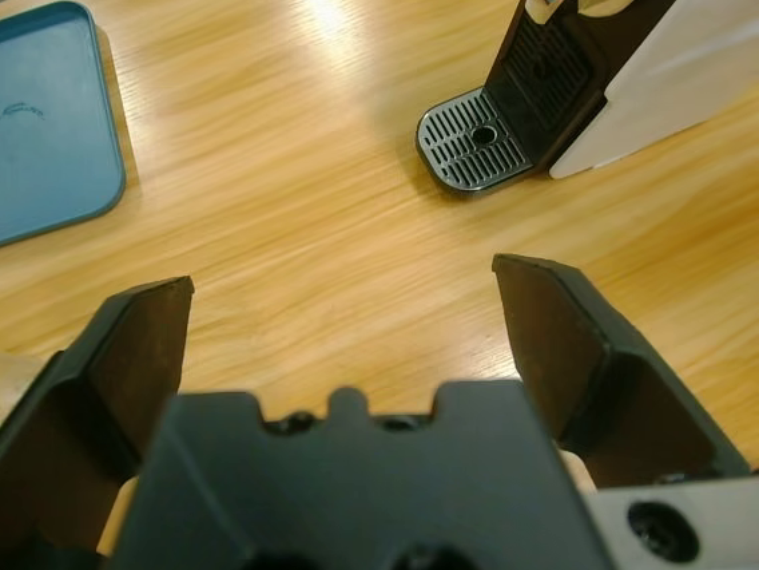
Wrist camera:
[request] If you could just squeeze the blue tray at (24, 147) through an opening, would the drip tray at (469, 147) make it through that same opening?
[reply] Yes.
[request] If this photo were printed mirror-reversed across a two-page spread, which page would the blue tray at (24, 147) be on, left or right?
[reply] Right.
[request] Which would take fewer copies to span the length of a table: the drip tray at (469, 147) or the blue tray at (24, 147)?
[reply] The blue tray.
